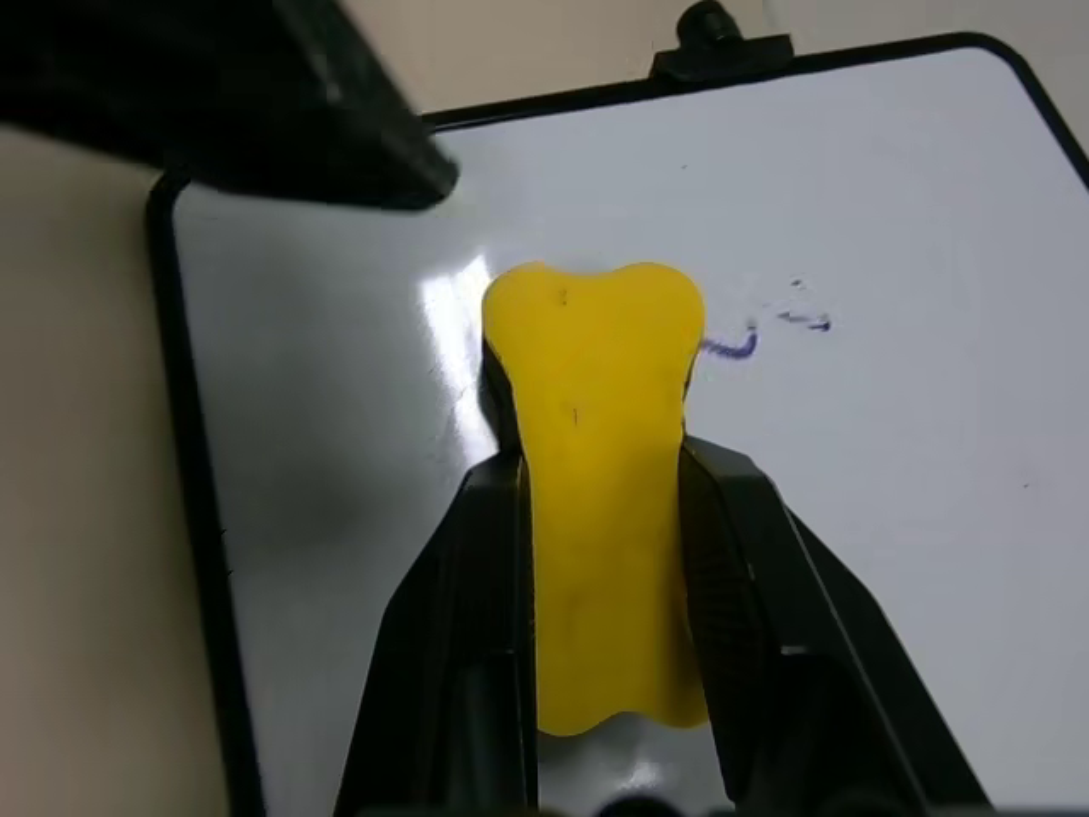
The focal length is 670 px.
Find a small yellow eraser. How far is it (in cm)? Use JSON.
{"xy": [596, 349], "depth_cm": 10.3}
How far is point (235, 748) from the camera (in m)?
0.097
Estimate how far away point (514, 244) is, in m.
0.126
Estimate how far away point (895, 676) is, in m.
0.061
